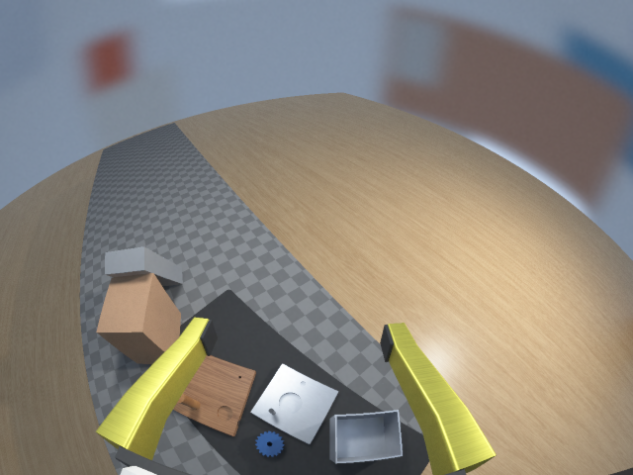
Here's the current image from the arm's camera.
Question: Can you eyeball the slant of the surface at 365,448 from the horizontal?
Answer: about 0 deg

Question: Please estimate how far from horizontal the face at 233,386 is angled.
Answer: about 0 deg

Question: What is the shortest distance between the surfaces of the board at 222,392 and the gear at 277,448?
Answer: about 3.4 centimetres

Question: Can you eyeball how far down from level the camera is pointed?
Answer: about 43 deg

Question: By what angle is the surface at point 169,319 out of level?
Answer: about 90 deg

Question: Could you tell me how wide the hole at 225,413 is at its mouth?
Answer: about 2.5 centimetres

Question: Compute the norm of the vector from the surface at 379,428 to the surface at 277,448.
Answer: about 15.2 centimetres

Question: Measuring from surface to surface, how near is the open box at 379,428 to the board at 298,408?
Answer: about 0.7 centimetres

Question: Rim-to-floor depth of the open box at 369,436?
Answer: about 6.5 centimetres

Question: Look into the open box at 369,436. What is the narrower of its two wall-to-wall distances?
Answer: about 6.2 centimetres

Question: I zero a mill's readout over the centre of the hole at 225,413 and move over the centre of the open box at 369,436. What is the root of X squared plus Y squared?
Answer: about 20.0 centimetres

